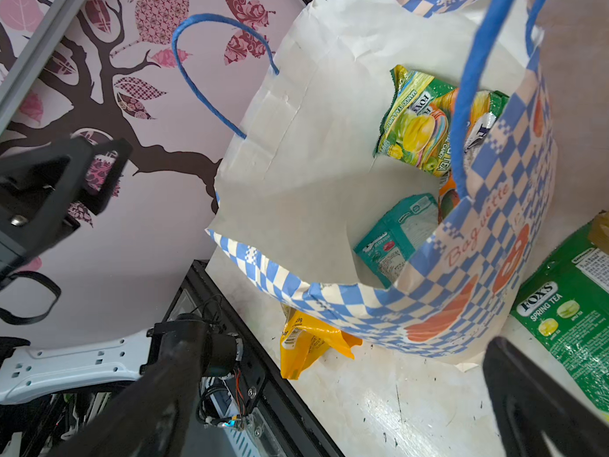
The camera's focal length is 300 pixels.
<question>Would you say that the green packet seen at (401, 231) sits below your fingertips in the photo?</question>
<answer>No.</answer>
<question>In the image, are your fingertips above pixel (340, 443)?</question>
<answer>Yes.</answer>
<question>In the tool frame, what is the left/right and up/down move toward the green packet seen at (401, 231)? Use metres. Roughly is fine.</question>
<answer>0.08 m to the right, 0.15 m down.</answer>
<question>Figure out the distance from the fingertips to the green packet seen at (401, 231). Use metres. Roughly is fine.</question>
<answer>About 0.33 m.</answer>
